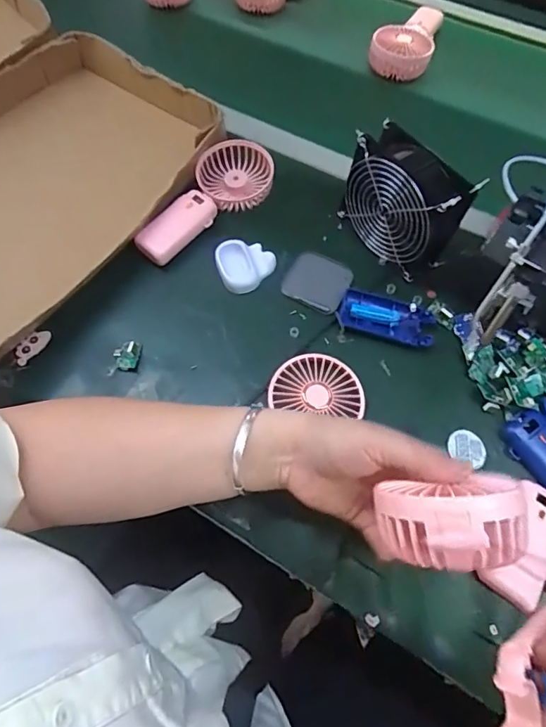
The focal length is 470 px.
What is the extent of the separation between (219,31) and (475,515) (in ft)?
2.570

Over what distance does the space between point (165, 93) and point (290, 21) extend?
291 mm

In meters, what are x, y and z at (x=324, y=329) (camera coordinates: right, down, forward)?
(0.052, -0.038, 0.480)

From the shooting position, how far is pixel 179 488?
1.192 ft

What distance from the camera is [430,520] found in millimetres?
278

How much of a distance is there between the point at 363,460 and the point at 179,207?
33.0 cm

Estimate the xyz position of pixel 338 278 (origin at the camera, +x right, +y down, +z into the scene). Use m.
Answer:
(0.071, -0.094, 0.499)

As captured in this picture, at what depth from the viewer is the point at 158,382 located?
17.82 inches

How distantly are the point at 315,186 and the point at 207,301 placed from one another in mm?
210

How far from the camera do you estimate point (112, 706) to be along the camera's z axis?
0.259m

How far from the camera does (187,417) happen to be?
373 mm

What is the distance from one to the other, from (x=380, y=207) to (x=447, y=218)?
0.067m

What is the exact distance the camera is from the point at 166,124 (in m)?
0.604

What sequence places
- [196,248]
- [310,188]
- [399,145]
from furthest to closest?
1. [310,188]
2. [196,248]
3. [399,145]

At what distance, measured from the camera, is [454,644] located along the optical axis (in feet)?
1.285

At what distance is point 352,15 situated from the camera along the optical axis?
26.34 inches

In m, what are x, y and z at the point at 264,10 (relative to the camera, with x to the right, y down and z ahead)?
(-0.015, -0.573, 0.683)

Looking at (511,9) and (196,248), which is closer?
(196,248)

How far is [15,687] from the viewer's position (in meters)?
0.234

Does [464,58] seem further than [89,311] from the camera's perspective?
Yes

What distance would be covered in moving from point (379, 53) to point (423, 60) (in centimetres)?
6.3

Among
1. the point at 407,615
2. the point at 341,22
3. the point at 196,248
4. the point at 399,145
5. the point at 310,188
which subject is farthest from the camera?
the point at 341,22

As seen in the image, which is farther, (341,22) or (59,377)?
(341,22)
